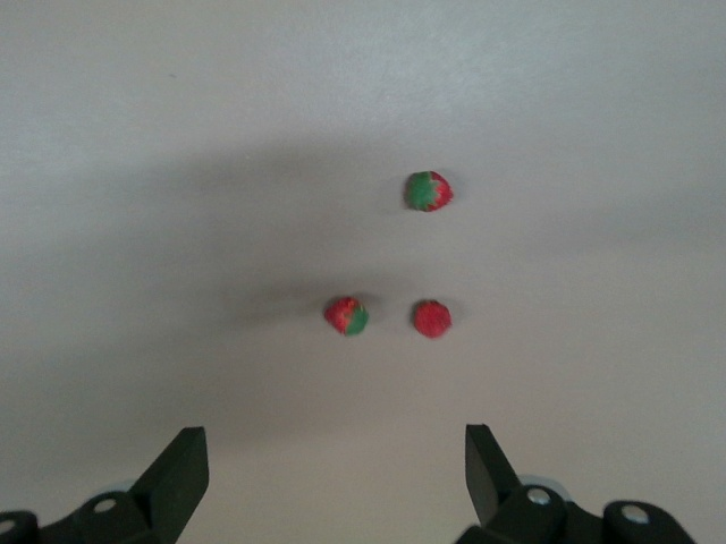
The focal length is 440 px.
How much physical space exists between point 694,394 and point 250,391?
436 millimetres

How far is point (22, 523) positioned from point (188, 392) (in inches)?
13.61

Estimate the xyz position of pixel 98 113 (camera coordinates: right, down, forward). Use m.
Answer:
(-0.206, -0.123, 0.335)

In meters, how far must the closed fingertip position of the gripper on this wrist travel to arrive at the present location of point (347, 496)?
0.36

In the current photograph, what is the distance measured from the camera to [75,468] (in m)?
0.45

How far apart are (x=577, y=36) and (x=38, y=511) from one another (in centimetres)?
68.5

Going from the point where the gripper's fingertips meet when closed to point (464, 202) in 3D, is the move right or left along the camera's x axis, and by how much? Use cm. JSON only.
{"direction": "right", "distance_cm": 9.2}

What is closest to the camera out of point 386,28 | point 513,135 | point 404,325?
point 386,28

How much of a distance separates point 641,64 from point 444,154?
15.8cm

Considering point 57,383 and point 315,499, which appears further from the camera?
point 315,499

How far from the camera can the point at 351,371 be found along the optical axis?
417mm

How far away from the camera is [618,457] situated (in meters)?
0.45

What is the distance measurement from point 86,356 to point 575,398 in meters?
0.47

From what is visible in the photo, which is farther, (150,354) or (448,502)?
(448,502)

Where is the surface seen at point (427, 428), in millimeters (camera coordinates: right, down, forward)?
(62, 156, 441)

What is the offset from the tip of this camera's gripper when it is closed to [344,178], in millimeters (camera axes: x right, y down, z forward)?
(-7, -136, 189)

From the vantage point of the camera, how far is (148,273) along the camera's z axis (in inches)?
15.00

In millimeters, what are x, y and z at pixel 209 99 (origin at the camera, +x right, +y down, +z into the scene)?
(-119, -133, 332)

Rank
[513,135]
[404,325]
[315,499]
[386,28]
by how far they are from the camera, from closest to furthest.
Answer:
[386,28], [513,135], [404,325], [315,499]

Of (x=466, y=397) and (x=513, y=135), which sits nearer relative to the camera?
(x=513, y=135)

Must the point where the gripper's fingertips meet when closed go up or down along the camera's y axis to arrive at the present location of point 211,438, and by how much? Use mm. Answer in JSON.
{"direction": "down", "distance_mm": 107}

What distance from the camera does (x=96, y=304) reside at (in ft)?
1.28

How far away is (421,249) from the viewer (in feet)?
1.23

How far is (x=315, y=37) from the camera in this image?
0.32m

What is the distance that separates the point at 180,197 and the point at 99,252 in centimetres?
9.0

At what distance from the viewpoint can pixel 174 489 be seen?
0.406 ft

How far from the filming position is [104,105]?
333 millimetres
